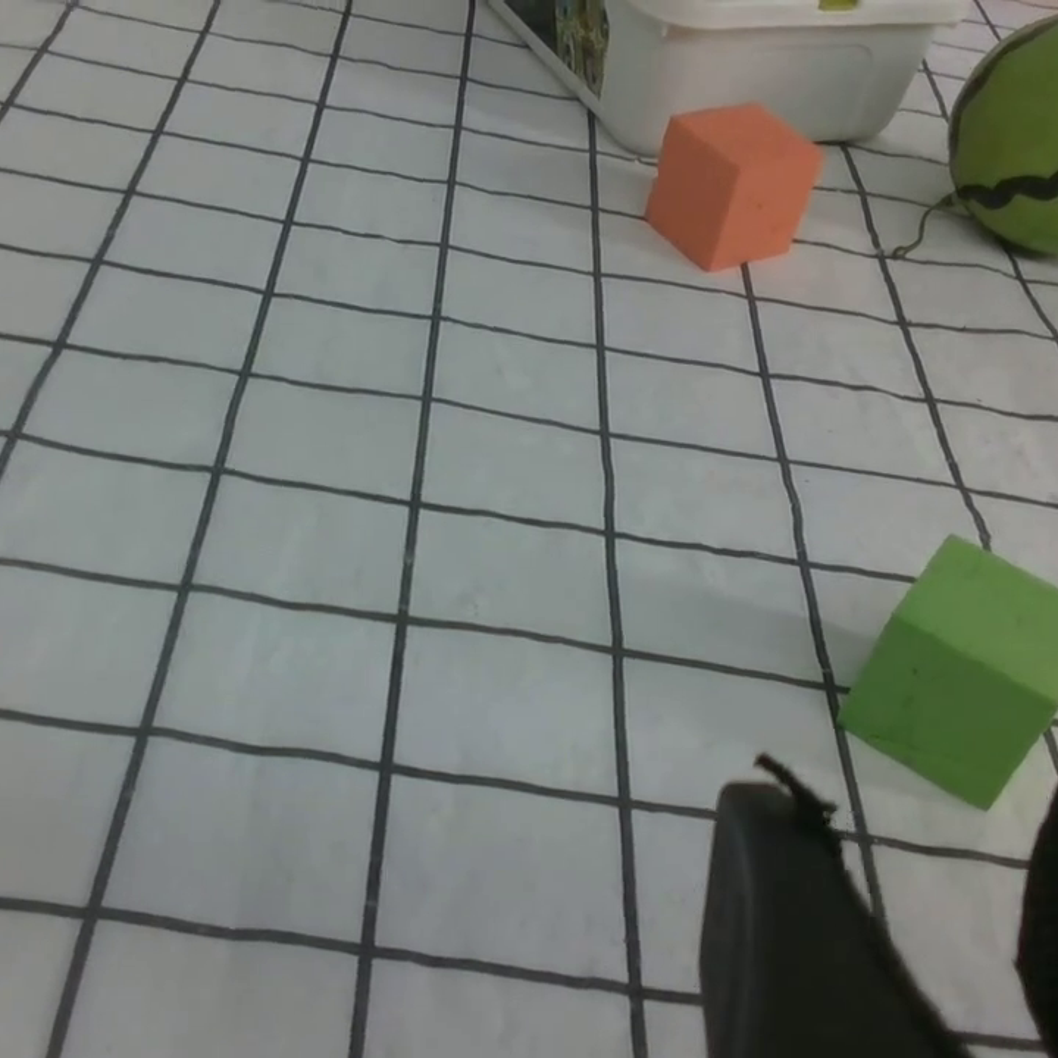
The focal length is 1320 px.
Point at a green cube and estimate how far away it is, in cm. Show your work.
Pixel: (977, 656)
Opposite edges: (912, 768), (1029, 573)
Size in the image = sqrt((1029 - 912)^2 + (768 - 573)^2) = 227 px
Actual size ≈ 4.7 cm
Distance = focal length * actual size / size in the image = 1320 * 4.7 / 227 = 27.3 cm
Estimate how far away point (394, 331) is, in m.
0.36
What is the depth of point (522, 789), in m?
0.26
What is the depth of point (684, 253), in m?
0.42
